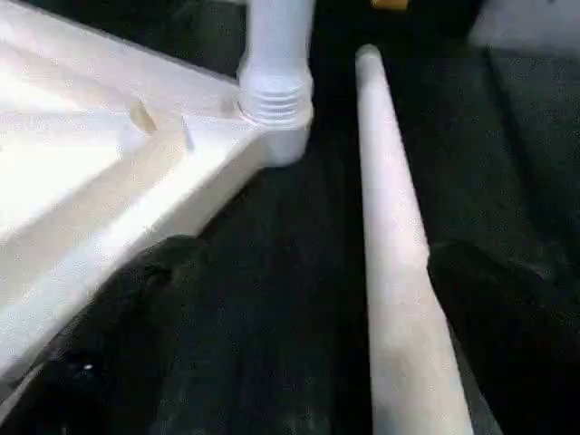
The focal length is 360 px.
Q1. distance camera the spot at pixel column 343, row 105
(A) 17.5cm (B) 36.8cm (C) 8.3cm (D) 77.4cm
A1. (B)

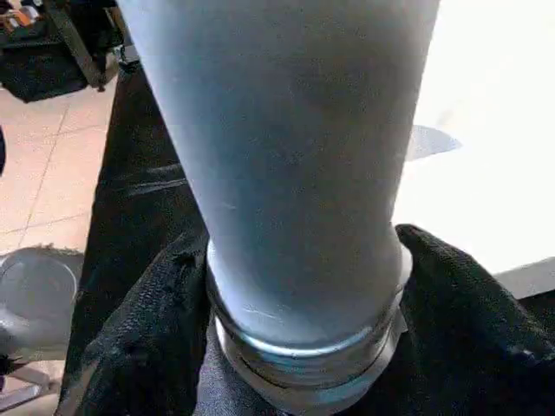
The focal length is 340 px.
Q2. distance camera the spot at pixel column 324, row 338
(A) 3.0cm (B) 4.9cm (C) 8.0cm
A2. (C)

